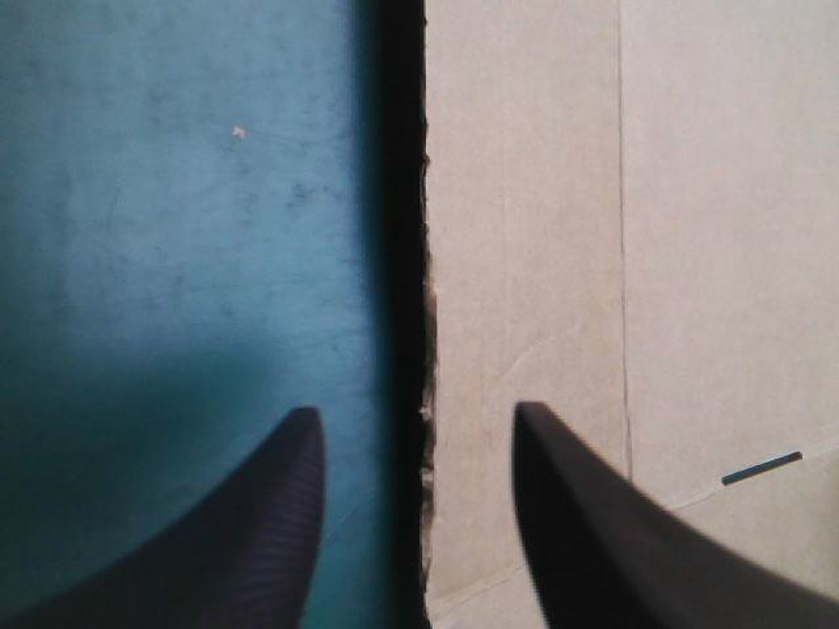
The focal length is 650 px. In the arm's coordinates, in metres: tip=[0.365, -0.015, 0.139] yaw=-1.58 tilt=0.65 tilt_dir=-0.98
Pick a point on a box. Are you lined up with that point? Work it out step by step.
Box: pixel (629, 262)
Going straight down, the gripper lands at: (285, 396)
Offset right in the picture ≈ 0.145 m
Offset up in the picture ≈ 0.035 m
Picture right, in the arm's axes = (cos(yaw), sin(yaw)) = (cos(-1.58), sin(-1.58)) = (-0.009, -1.000)
Picture up, in the arm's axes = (-sin(yaw), cos(yaw)) = (1.000, -0.009)
Move = offset right · picture right + offset up · picture up = 0.145 · (-0.009, -1.000) + 0.035 · (1.000, -0.009) = (0.034, -0.145) m
Target = tip + move = (0.365, -0.015) + (0.034, -0.145) = (0.399, -0.160) m
Distance to move = √(0.034² + (-0.145)²) = 0.149 m
Lined up (within 0.02 m)? 0.149 ≥ 0.02, so no
